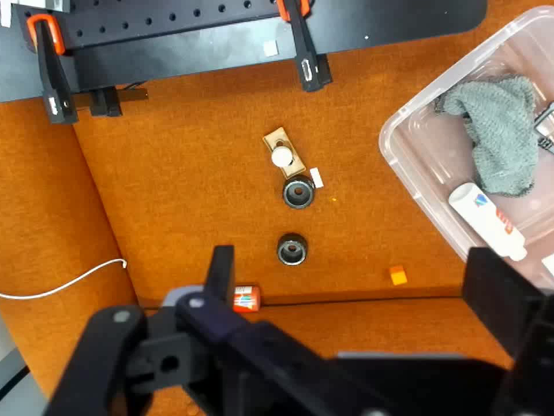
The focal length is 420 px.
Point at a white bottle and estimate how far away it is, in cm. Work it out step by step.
Pixel: (483, 219)
Opposite edges: (456, 188), (523, 258)
Size in pixels = sqrt((523 - 456)^2 + (258 - 188)^2) = 97 px
Physical size: about 17.4 cm
Depth = focal length * physical size / size in pixels = 420 * 17.4 / 97 = 75.3 cm
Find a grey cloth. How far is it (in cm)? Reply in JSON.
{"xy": [499, 132], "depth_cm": 65.5}
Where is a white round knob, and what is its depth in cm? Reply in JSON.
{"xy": [283, 156], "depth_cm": 74.3}
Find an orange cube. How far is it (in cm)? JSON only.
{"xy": [397, 276], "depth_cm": 83.0}
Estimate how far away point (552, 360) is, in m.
0.087
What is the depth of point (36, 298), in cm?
82.8
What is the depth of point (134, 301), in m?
0.956
